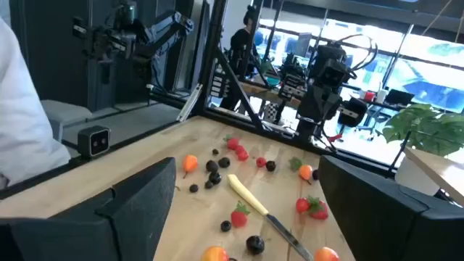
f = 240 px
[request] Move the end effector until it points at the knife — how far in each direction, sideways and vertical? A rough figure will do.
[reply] left by 0 cm and down by 19 cm
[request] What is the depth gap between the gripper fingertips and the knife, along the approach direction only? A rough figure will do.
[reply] 28 cm
